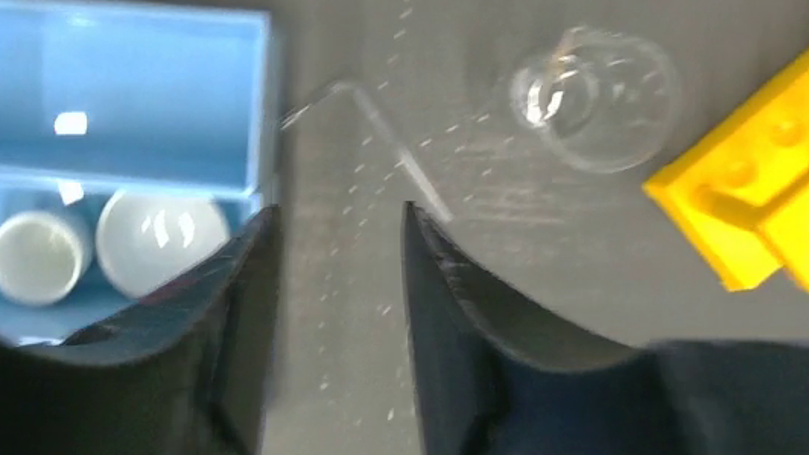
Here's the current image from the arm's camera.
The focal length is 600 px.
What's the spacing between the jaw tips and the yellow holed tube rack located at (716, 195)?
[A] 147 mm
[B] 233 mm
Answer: [B]
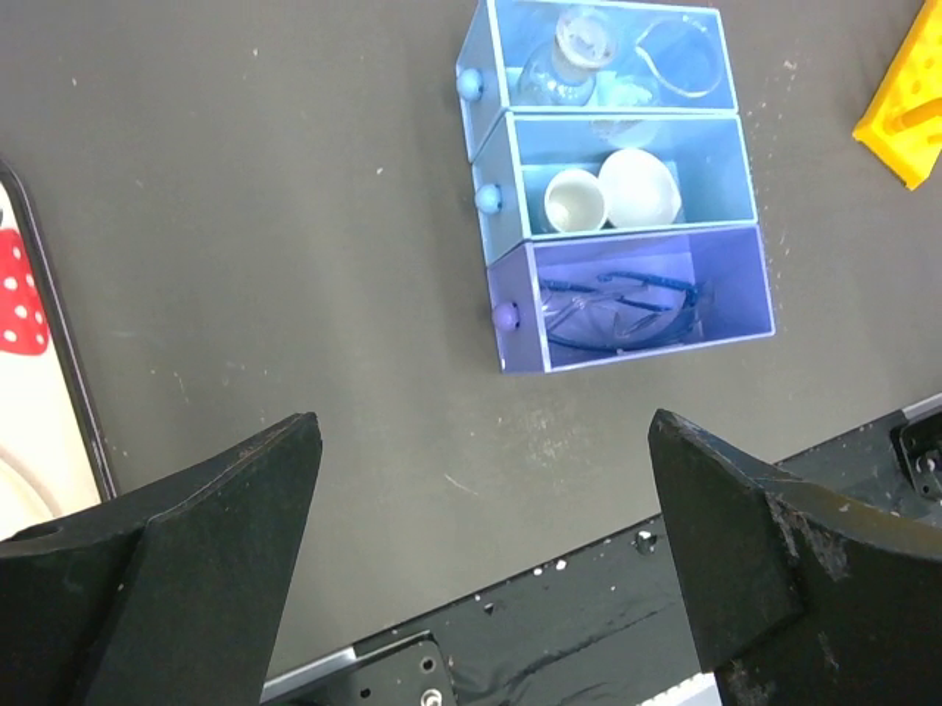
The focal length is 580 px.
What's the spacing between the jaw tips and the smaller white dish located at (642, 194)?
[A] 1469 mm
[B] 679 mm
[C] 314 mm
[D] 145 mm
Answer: [C]
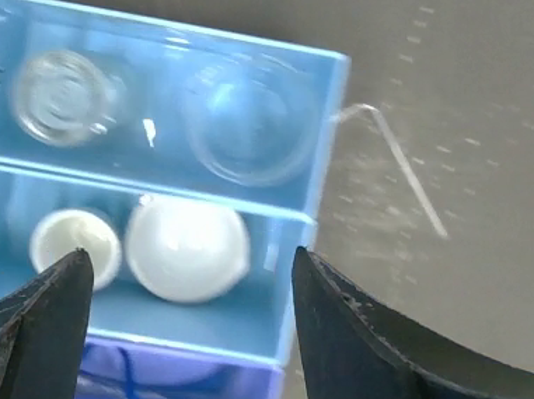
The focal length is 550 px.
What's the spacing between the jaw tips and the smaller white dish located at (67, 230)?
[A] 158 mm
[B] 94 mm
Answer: [A]
